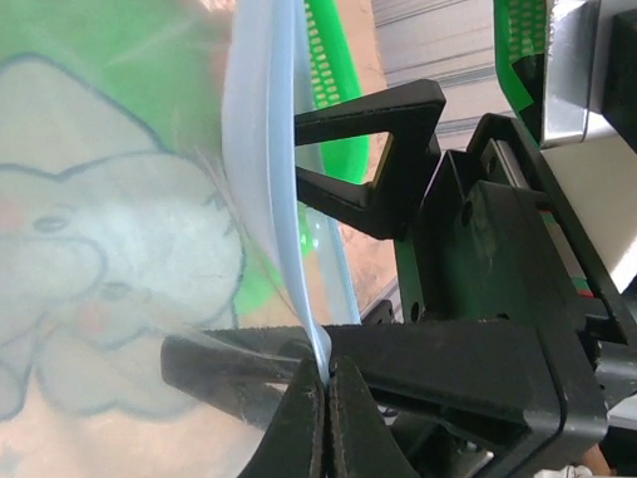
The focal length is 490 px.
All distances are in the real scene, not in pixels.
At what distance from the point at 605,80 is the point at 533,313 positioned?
0.163 feet

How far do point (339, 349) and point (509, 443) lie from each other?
3.8 cm

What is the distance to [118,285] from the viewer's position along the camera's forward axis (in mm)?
324

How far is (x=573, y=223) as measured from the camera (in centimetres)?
12.8

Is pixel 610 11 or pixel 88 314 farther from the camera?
pixel 88 314

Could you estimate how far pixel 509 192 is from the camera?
0.137 metres

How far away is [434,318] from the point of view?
0.157 metres

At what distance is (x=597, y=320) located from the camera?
0.356 feet

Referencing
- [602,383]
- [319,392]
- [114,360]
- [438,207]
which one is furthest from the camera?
[114,360]

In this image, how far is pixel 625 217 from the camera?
0.370 feet

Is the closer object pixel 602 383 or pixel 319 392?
pixel 319 392

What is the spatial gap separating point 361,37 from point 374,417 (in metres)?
0.650

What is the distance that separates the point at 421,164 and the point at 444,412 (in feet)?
0.317

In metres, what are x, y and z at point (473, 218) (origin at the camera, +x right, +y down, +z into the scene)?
(0.045, -0.006, 0.143)

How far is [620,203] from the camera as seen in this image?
0.114 meters

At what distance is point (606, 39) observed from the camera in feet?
0.297

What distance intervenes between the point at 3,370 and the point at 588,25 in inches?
12.64

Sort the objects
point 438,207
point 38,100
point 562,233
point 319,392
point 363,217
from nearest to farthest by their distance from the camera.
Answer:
1. point 319,392
2. point 562,233
3. point 438,207
4. point 363,217
5. point 38,100

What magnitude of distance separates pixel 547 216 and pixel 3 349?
292mm

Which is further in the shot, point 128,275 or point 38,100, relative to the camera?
point 128,275

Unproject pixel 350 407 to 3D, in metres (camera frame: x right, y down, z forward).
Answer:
(0.005, 0.025, 0.075)

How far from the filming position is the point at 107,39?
1.055 feet

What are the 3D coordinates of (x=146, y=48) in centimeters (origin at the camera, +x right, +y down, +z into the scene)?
(-12.3, -13.6, 34.1)
